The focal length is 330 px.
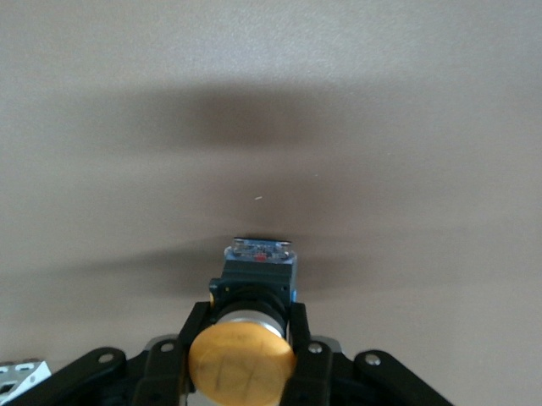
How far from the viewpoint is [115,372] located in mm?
106

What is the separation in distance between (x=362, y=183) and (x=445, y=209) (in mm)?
51

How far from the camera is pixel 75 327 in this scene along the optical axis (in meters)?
0.206

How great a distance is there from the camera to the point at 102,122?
0.541ft

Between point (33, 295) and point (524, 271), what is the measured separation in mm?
300

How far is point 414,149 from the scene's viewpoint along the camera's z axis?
0.566ft

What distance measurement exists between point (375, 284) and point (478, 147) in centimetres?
9.6

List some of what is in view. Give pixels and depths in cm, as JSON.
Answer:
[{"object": "yellow button", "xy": [240, 364], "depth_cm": 11.1}]

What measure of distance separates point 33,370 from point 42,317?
1.39 inches

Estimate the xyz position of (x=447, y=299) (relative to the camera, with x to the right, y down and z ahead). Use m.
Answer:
(0.110, 0.060, 0.205)

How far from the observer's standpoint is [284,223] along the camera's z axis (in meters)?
0.185

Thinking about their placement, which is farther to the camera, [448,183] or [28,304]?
[28,304]

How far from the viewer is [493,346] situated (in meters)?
0.218

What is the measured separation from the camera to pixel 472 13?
0.498 feet

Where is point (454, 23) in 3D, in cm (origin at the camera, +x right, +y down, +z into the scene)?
(8.6, -8.6, 15.3)

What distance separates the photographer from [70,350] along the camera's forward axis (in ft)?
0.695

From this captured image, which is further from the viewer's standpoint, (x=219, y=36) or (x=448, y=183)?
(x=448, y=183)

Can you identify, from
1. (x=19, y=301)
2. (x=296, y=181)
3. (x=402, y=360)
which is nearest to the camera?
(x=296, y=181)
